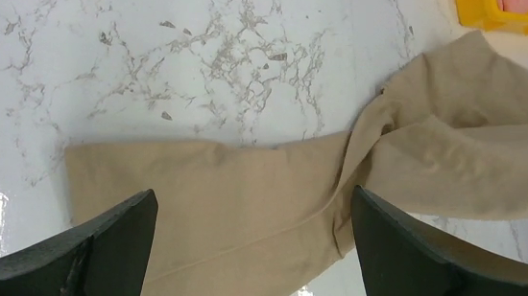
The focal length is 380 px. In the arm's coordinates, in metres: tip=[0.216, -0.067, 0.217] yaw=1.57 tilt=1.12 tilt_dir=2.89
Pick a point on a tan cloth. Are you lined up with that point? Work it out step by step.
Tan cloth: pixel (456, 140)
Spot straight below the gripper: (145, 211)
Error right in the image: about 0.298 m
Error up in the image: about 0.076 m
Image right, in the arm's axes = (cos(yaw), sin(yaw)) = (cos(1.57), sin(1.57)) = (0.001, 1.000)
Image up, in the arm's axes = (-sin(yaw), cos(yaw)) = (-1.000, 0.001)
Move = error right * image right + error up * image up = 0.298 * (0.001, 1.000) + 0.076 * (-1.000, 0.001) = (-0.076, 0.298) m
New position = tip + move = (0.216, -0.067) + (-0.076, 0.298) = (0.140, 0.231) m
Distance to move = sqrt((-0.076)^2 + 0.298^2) = 0.308 m
Lined up (within 0.02 m)? 0.308 >= 0.02, so no
